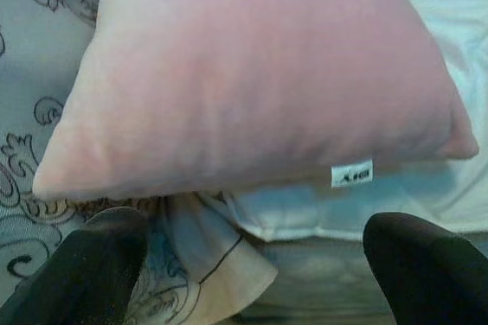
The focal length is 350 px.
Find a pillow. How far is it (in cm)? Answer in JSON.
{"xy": [232, 85], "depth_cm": 20.4}
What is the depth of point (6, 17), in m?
0.244
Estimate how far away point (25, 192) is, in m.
0.228
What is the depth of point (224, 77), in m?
0.204
